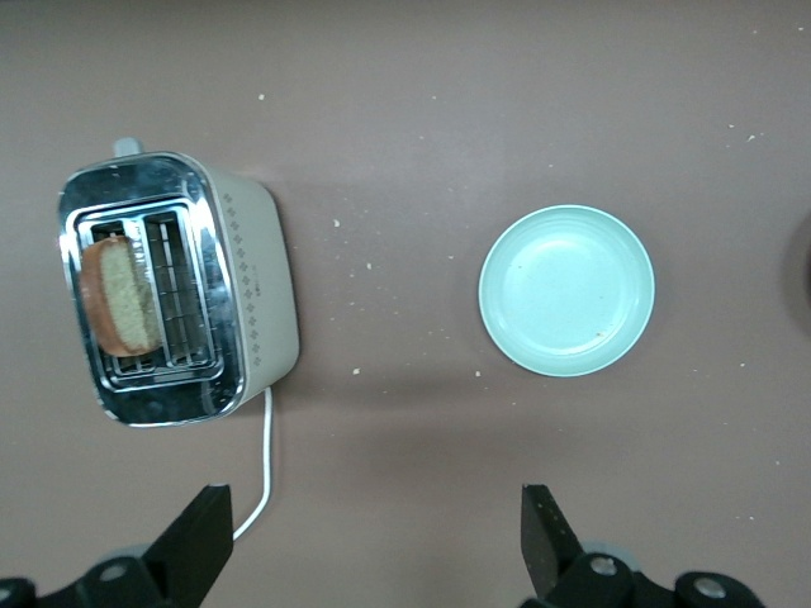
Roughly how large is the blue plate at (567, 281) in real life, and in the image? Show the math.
Physical span ≈ 19.8 cm
Edges: (479, 290), (654, 290)
Span in pixels = 654 − 479 = 175 px
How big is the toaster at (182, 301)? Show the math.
Physical span ≈ 24.2 cm
Edges: (153, 152), (206, 418)
Span in pixels = √((206 − 153)² + (418 − 152)²) = 271 px
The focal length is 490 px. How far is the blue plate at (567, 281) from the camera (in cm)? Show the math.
Distance from the camera = focal length × physical span / span in pixels = 490 × 19.8 / 175 = 55.4 cm
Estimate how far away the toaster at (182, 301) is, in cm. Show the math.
Distance from the camera = focal length × physical span / span in pixels = 490 × 24.2 / 271 = 43.8 cm
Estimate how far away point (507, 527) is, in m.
0.624
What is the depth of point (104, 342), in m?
0.404
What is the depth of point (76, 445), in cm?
66.6
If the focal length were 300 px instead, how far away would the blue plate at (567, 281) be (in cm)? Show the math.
Distance from the camera = focal length × physical span / span in pixels = 300 × 19.8 / 175 = 33.9 cm
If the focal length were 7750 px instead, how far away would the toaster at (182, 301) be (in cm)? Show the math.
Distance from the camera = focal length × physical span / span in pixels = 7750 × 24.2 / 271 = 692.1 cm
